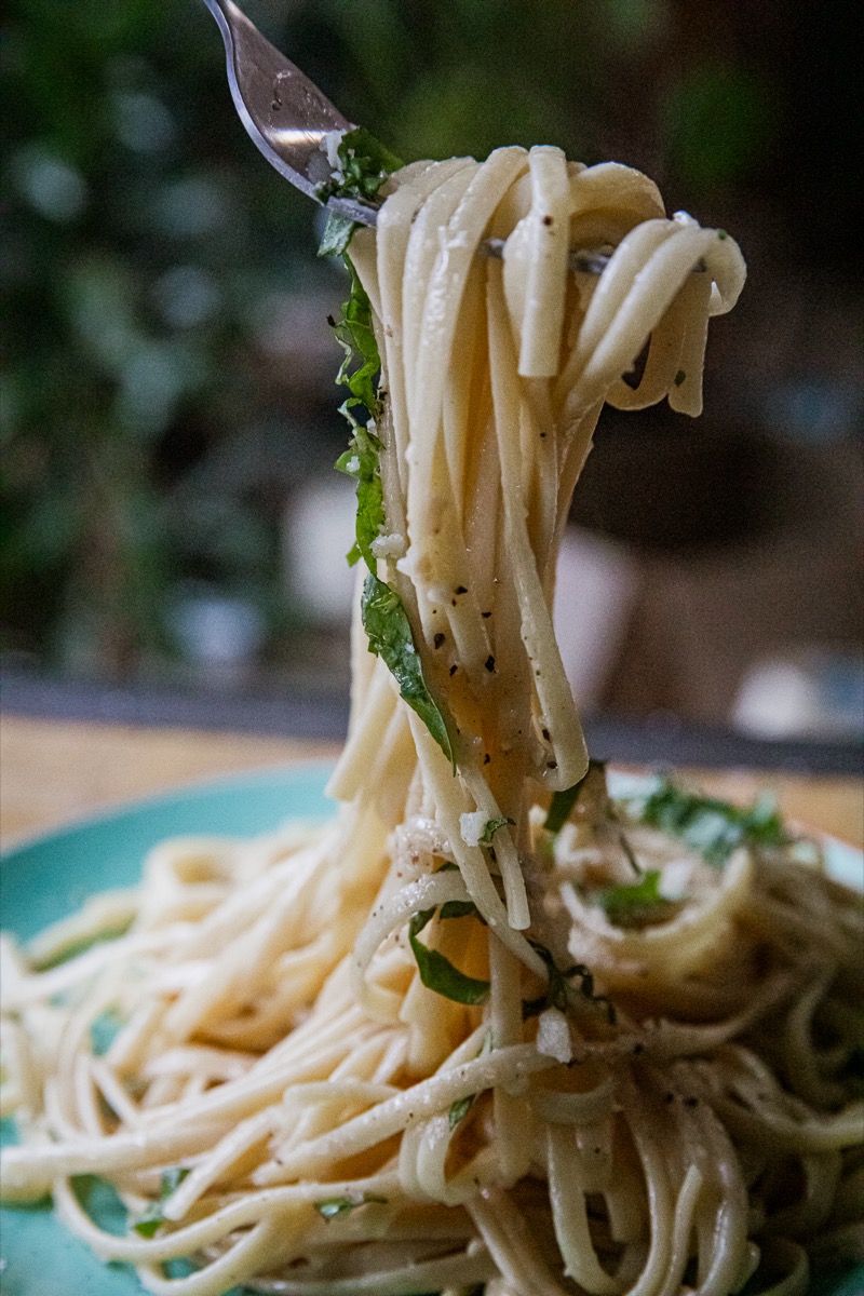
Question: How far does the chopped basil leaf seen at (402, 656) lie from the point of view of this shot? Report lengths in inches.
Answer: around 11 inches

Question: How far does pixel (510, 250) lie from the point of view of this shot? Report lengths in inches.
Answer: around 10 inches

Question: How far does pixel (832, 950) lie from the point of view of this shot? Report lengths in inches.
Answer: around 14 inches

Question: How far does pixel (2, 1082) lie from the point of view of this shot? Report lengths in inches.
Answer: around 14 inches

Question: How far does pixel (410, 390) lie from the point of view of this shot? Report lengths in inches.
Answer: around 10 inches

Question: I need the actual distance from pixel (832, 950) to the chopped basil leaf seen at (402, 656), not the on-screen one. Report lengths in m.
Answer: around 0.13 metres

